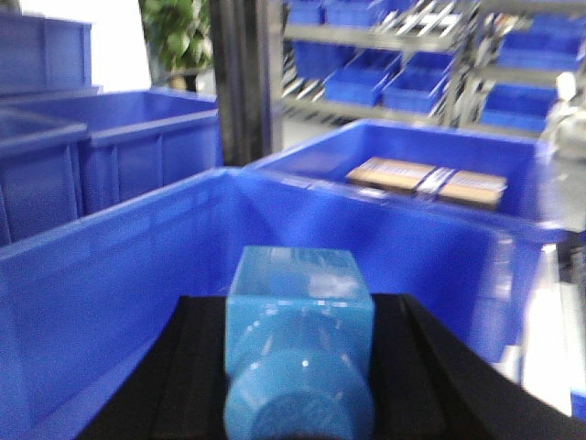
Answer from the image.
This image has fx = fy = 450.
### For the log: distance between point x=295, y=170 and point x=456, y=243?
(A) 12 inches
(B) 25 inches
A

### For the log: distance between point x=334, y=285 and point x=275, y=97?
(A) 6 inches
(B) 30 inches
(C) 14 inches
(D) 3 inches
B

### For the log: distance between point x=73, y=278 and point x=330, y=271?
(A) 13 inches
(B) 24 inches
A

